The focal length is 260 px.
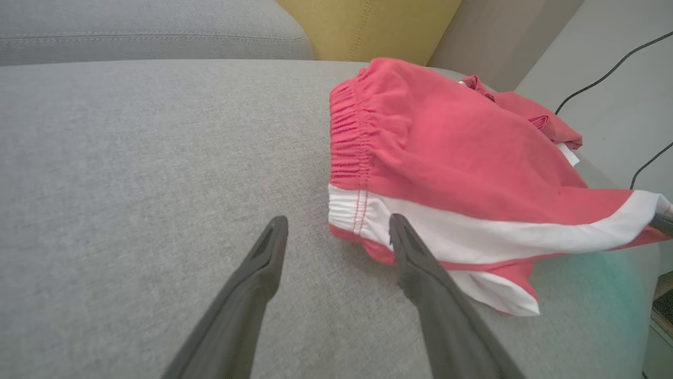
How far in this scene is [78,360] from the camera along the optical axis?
0.087 m

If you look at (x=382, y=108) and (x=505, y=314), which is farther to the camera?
(x=505, y=314)

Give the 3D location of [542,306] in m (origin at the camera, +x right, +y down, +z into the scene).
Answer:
(0.147, 0.075, 0.177)

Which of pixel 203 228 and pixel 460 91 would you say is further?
pixel 460 91

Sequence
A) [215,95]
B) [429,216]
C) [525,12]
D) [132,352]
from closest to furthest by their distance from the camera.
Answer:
[132,352], [429,216], [215,95], [525,12]

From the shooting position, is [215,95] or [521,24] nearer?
[215,95]

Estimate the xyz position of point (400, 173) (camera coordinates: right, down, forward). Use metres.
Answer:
(0.029, -0.012, 0.115)

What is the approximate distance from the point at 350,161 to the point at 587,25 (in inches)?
35.64

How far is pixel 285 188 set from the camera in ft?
0.537

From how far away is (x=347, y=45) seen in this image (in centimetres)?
52.7

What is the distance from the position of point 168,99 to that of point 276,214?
0.436ft

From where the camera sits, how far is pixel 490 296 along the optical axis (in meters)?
0.152

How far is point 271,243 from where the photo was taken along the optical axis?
8.9 centimetres

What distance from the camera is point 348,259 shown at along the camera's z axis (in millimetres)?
146

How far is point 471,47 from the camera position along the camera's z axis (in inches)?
24.29

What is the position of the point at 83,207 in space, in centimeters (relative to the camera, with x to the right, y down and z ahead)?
(-12.4, 0.3, 12.1)

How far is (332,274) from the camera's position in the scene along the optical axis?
0.138m

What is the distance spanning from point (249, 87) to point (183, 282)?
0.605ft

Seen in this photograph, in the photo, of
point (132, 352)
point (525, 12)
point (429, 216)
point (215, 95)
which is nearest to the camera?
point (132, 352)

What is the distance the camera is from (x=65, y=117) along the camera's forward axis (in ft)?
0.507

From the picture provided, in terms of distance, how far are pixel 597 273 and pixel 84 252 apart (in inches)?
14.89

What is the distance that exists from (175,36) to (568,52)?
35.95 inches

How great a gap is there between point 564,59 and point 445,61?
328 mm
